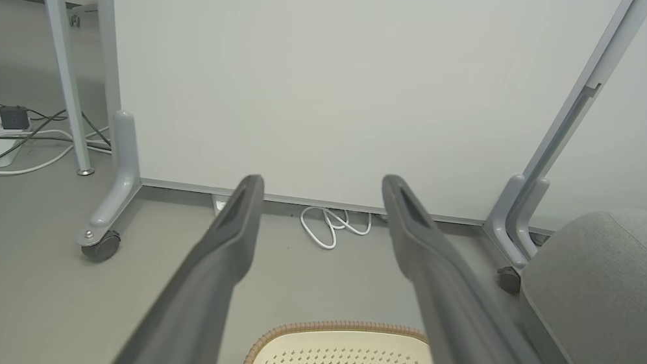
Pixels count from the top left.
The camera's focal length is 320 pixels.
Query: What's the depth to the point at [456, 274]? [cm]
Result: 6.5 cm.
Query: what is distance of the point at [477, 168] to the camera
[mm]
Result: 788 mm.
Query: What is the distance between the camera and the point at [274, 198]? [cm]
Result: 80.3 cm.
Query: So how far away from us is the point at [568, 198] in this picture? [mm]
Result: 863 mm.
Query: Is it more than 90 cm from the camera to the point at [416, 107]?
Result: No.
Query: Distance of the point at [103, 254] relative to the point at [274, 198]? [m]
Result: 0.366 m.
